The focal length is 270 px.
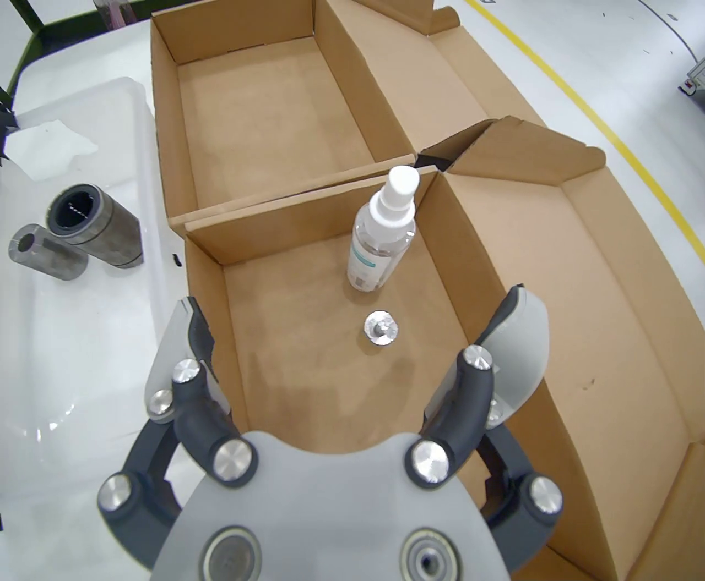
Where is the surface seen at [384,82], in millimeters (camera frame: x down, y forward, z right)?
(-198, 254, 41)

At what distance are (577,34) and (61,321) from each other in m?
2.85

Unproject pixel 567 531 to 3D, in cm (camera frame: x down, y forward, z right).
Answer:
(17.6, 16.2, 15.9)

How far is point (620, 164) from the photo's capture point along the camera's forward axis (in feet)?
3.84

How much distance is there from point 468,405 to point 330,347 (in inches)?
6.73

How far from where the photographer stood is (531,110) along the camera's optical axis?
348 millimetres

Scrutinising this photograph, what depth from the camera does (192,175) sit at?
11.39 inches

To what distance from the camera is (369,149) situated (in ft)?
0.99

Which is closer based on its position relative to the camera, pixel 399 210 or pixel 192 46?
pixel 399 210

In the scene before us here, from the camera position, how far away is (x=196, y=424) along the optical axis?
2.73 inches

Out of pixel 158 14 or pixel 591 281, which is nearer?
pixel 591 281

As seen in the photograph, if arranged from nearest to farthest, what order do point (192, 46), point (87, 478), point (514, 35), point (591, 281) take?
point (87, 478), point (591, 281), point (192, 46), point (514, 35)

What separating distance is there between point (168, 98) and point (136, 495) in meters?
0.37

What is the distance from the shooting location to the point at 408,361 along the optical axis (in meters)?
0.23

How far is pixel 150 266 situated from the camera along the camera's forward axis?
6.16 inches

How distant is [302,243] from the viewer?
26.1 cm

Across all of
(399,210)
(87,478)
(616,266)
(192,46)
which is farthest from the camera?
(192,46)

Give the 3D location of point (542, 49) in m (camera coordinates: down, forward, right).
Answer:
(-1.403, 1.430, 1.210)

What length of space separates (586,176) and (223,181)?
1.400 feet

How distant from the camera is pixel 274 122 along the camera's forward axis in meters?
0.32

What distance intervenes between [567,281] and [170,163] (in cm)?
37.4

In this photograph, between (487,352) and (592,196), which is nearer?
(487,352)

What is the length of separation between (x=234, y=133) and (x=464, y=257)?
29.5cm
